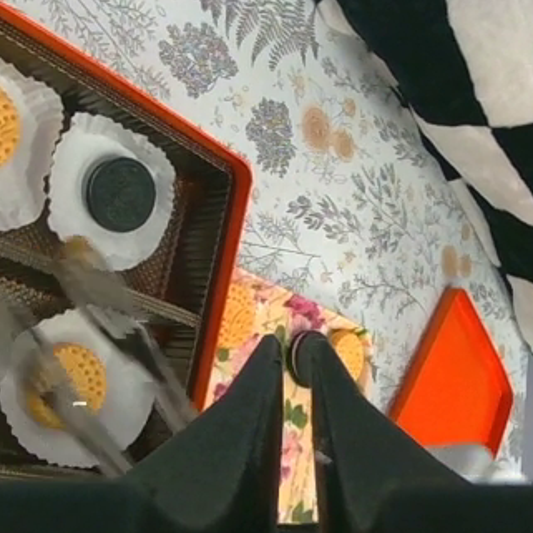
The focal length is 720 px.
Turn the image a quarter turn anticlockwise: which of the orange cookie near x=83, y=366 or the black cookie near x=122, y=191 is then nearer the left-hand edge?
Answer: The black cookie
For a person standing where the camera is and facing the same way, which hand, right or left, is farther from the orange cookie near x=83, y=366?
Answer: Right
